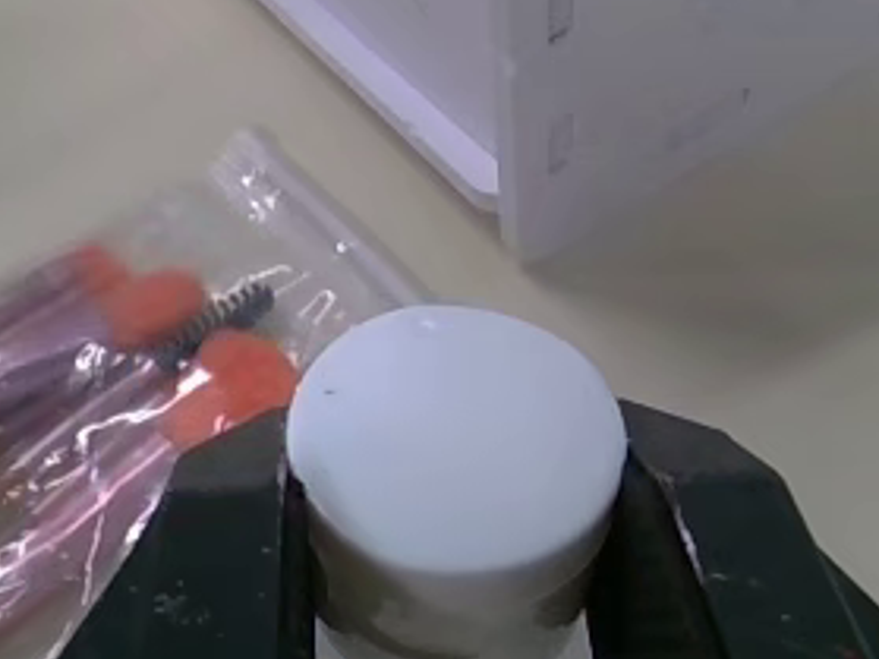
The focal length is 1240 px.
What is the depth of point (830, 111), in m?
0.231
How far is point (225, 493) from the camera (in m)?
0.080
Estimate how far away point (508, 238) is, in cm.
21.6
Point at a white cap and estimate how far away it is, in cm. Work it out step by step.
Position in the image: (455, 443)
Edge pixels: (289, 459), (599, 543)
Apparent size = √((599 - 289)² + (543 - 459)²) = 321 px
Actual size ≈ 2.1 cm
Distance from the camera = focal length × actual size / apparent size = 1240 × 2.1 / 321 = 8.1 cm
